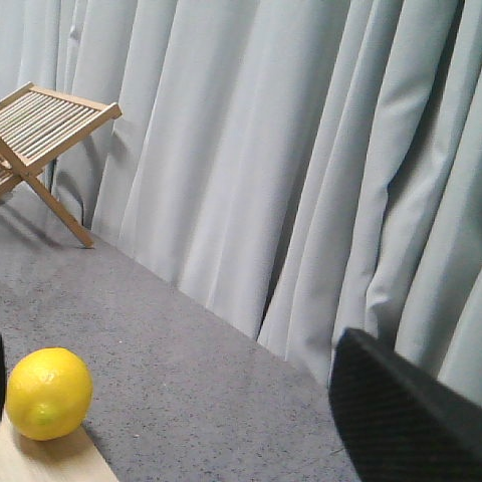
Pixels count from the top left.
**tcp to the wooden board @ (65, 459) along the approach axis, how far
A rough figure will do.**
18 centimeters

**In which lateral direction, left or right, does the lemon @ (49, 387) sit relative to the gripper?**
Left

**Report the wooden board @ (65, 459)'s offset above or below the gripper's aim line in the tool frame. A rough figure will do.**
Down by 22 centimeters

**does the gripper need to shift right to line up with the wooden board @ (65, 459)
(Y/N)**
N

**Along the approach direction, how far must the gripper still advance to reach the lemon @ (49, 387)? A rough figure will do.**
19 centimeters

